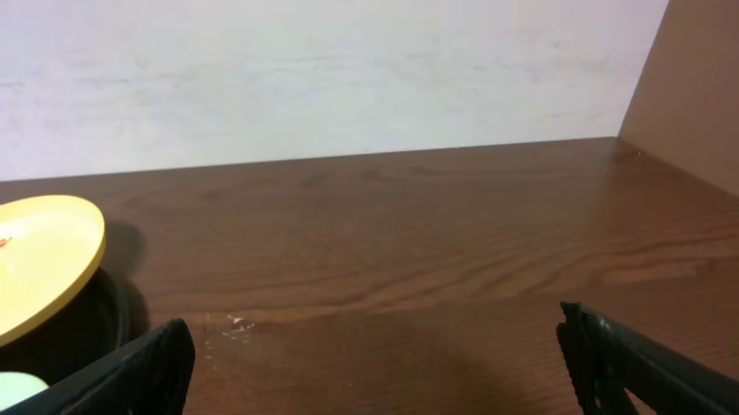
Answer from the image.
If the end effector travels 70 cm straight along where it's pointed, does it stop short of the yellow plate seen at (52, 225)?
no
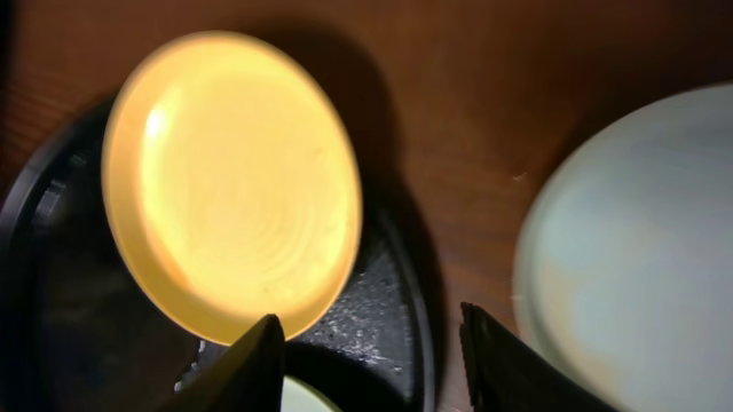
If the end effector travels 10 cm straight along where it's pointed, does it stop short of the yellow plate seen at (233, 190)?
yes
